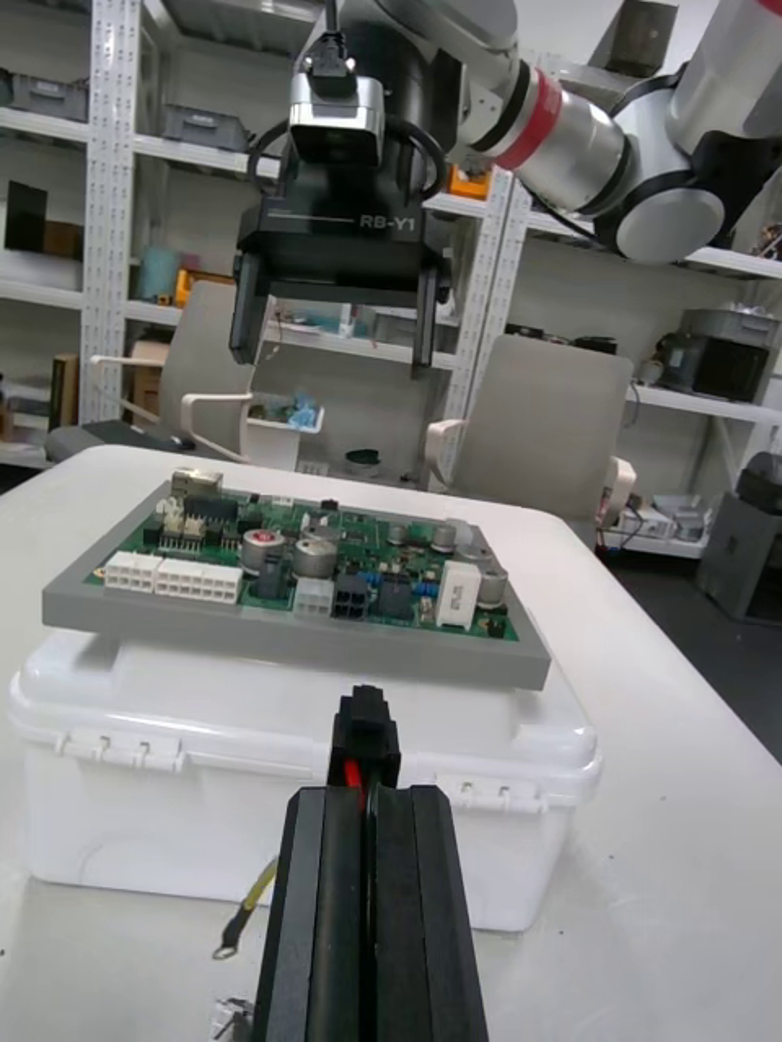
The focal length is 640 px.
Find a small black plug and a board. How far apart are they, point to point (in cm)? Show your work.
Small black plug: at (367, 728), depth: about 12.5 cm
Board: at (311, 570), depth: about 27.4 cm
Difference in the image plane: about 3.4 cm
Depth difference = 27.4 - 12.5 = 14.9 cm
Total distance = sqrt(difference in the image plane^2 + depth difference^2) = sqrt(3.4^2 + 14.9^2) = 15.3 cm
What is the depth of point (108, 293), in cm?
233.7
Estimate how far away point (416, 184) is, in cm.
36.4
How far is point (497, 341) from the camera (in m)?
1.962
